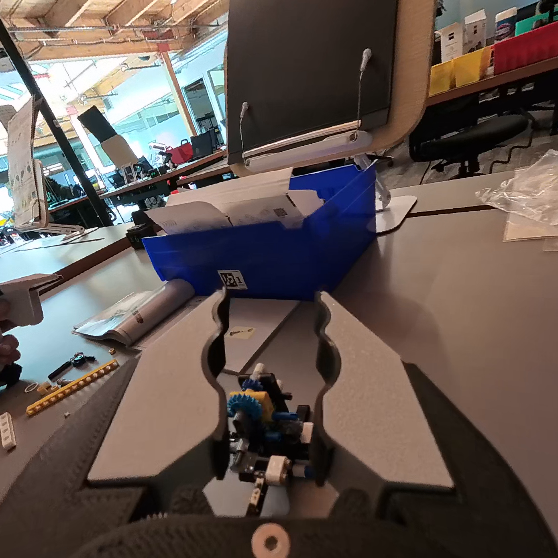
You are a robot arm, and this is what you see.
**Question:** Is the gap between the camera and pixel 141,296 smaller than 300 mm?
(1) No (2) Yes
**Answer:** (1)

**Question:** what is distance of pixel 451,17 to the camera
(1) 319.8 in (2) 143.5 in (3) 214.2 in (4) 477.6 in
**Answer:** (3)

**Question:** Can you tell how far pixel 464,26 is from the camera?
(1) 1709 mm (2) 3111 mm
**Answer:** (1)

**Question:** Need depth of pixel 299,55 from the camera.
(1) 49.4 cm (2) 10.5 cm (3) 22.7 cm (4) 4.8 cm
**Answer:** (1)

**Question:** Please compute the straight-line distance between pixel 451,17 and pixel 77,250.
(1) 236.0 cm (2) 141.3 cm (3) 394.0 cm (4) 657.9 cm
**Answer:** (4)

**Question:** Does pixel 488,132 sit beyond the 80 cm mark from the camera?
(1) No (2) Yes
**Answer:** (2)

